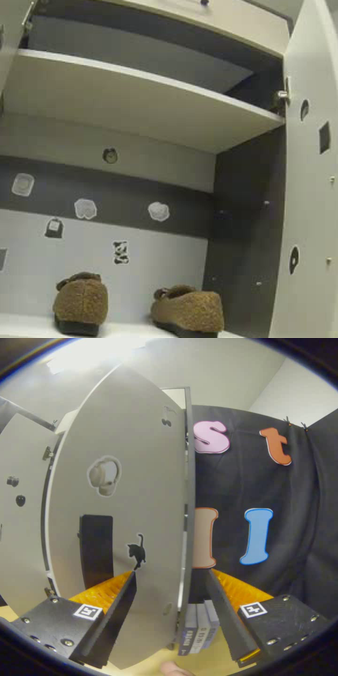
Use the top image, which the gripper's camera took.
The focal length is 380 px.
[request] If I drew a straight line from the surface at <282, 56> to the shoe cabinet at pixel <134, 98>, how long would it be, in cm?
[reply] 32.2 centimetres.
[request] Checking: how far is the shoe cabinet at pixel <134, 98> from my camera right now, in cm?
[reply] 63.9 centimetres.
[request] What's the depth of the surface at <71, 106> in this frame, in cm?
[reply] 67.6 centimetres.
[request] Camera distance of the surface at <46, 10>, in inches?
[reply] 23.9 inches.
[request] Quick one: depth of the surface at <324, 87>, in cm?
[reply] 50.9 centimetres.
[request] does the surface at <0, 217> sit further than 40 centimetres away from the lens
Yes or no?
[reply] Yes.
